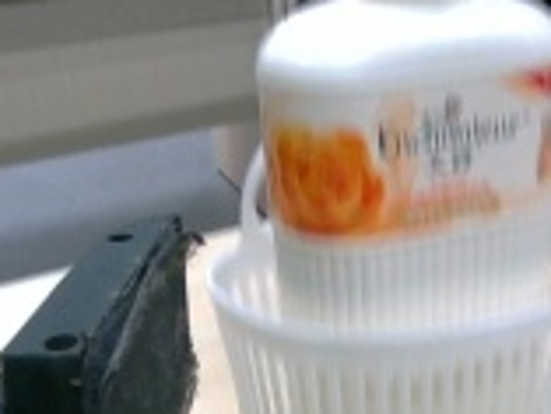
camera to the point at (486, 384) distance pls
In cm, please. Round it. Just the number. 25
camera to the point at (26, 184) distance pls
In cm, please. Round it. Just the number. 251
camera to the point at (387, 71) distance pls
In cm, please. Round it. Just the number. 21
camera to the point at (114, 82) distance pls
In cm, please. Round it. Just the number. 167
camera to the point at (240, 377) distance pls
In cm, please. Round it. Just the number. 27
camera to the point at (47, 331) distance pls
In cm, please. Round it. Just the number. 8
